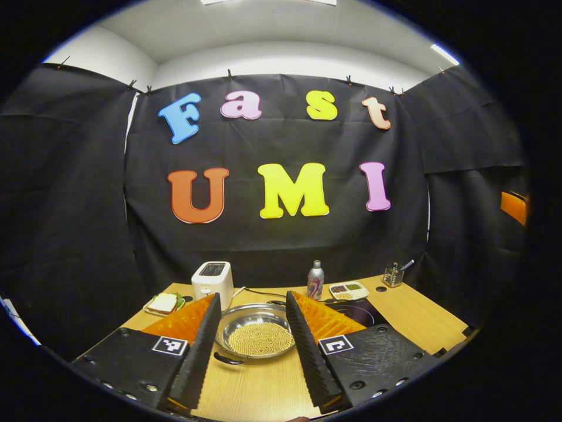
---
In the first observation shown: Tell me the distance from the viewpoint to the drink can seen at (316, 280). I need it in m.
0.647 m

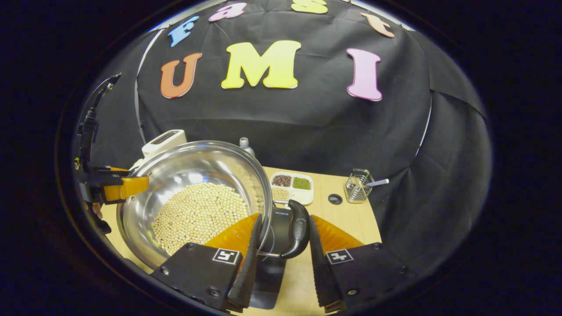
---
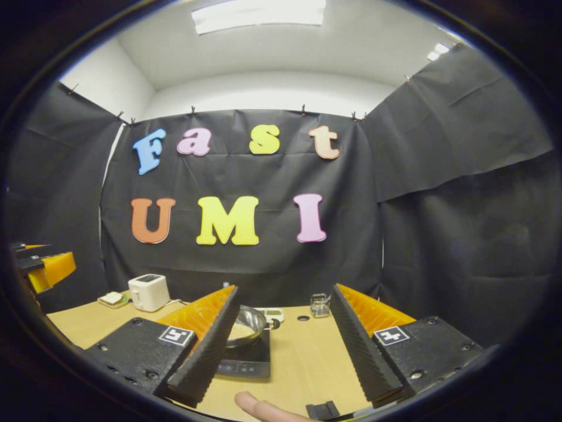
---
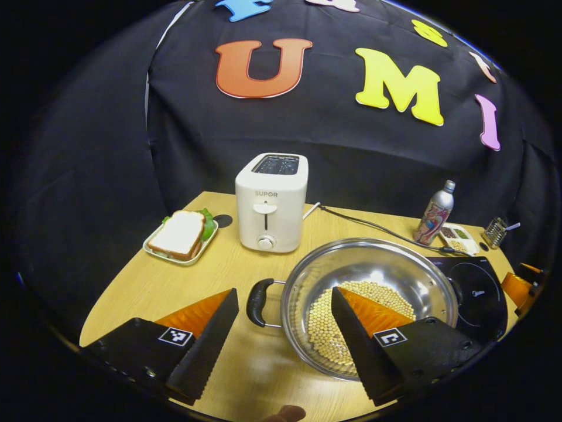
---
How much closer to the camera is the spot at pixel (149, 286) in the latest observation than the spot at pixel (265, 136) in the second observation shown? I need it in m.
0.410 m

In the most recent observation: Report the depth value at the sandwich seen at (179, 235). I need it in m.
0.326 m

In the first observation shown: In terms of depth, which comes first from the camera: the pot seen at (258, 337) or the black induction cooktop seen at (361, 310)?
the pot

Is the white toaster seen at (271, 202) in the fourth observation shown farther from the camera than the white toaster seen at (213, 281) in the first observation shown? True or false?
false

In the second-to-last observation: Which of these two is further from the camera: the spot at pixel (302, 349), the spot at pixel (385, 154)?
the spot at pixel (385, 154)

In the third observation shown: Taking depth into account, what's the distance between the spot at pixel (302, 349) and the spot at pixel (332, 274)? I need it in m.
0.598 m

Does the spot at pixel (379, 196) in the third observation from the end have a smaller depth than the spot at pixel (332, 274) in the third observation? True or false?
true

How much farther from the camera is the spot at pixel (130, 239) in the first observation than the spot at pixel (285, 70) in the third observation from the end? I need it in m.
0.257 m

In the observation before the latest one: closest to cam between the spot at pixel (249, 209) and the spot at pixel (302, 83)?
the spot at pixel (249, 209)

